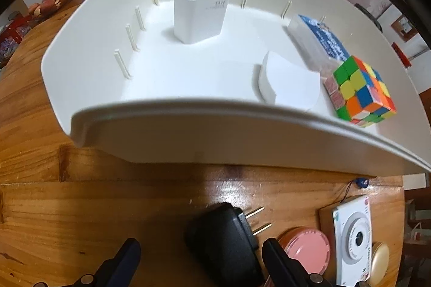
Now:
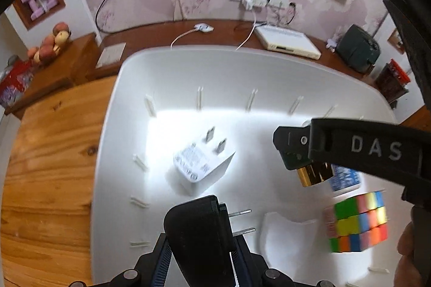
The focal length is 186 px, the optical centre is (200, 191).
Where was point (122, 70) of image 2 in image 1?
out of view
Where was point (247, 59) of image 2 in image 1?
out of view
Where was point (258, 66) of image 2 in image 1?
out of view
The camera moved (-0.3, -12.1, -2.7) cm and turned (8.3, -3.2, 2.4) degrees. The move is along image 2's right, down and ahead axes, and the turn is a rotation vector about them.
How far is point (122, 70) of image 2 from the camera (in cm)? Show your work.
In image 1: out of view, so can't triangulate
Estimated depth ≈ 11.4 cm
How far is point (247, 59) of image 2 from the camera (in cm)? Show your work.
In image 1: out of view, so can't triangulate
Estimated depth ≈ 13.2 cm
